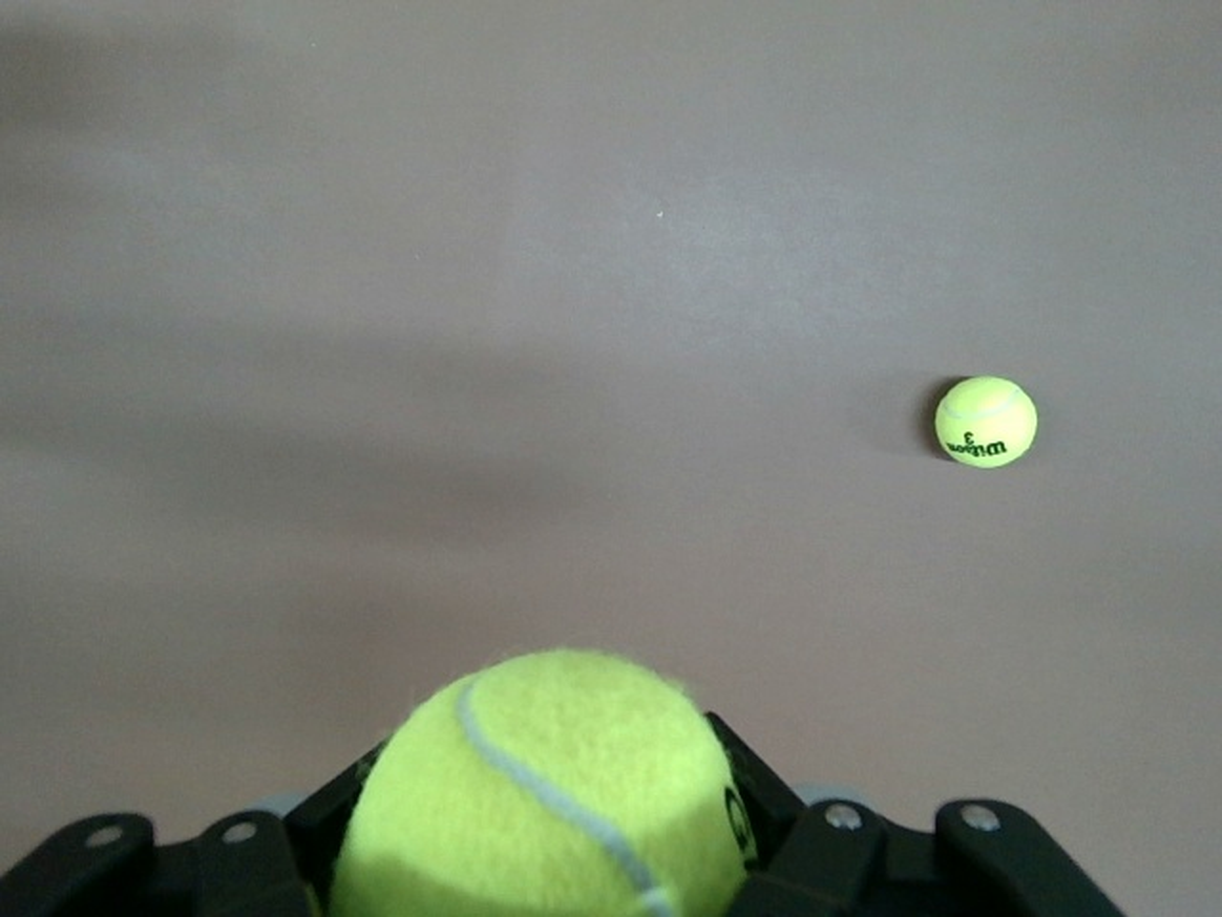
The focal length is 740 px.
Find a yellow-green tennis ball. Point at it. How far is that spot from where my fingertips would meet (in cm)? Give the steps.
Where the fingertips would meet: pixel (567, 730), depth: about 16.4 cm
Yellow-green tennis ball: pixel (986, 415), depth: about 52.8 cm
Forward = object depth - fingertip depth = 52.8 - 16.4 = 36.4 cm
Right of the fingertips: about 27.7 cm
Down from the fingertips: about -9.3 cm
Total distance = sqrt(forward^2 + right^2 + down^2) = sqrt(36.4^2 + 27.7^2 + (-9.3)^2) = 46.7 cm
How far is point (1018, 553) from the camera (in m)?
0.603
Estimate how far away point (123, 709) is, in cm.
62.5
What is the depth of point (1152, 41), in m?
0.520
